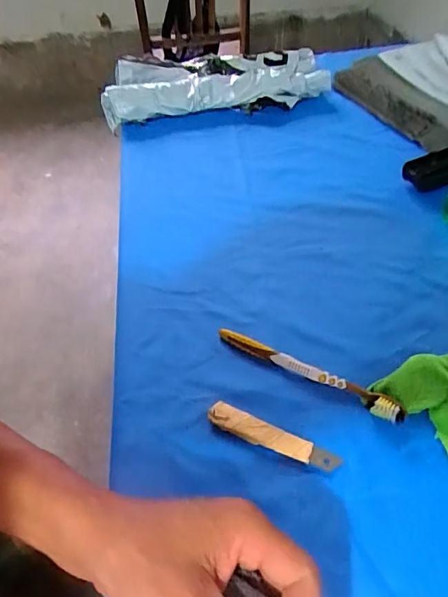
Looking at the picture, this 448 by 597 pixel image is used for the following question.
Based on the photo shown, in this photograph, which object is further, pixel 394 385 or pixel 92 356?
pixel 92 356

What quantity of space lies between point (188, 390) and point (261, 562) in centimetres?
19.5

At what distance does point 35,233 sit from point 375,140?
127.3cm

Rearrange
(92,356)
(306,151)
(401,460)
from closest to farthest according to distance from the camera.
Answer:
(401,460) → (306,151) → (92,356)

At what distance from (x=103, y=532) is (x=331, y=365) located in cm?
25.2

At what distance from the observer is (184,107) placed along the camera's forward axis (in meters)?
0.775

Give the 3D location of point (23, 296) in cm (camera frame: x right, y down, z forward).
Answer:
(-62.6, -0.8, 140.3)

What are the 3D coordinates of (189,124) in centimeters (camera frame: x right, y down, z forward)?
(-5.9, -29.9, 77.1)

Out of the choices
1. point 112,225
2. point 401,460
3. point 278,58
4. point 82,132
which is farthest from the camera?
point 82,132

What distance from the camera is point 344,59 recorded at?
0.924 m

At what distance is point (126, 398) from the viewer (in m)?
0.413

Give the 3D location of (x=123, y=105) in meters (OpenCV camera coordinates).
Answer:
(-0.172, -0.331, 0.771)

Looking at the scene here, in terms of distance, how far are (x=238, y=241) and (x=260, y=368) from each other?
0.184 m

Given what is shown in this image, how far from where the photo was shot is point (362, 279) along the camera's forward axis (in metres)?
0.498

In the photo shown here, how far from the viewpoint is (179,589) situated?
21.2 cm

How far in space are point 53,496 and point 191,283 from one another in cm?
28.8

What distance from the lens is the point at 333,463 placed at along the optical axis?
0.356 metres

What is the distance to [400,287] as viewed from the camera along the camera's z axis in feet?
1.602

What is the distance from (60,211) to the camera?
1683mm

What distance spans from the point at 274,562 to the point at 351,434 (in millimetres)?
164

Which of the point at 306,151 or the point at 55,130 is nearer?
the point at 306,151

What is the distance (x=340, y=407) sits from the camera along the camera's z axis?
389mm

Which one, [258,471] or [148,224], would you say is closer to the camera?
[258,471]
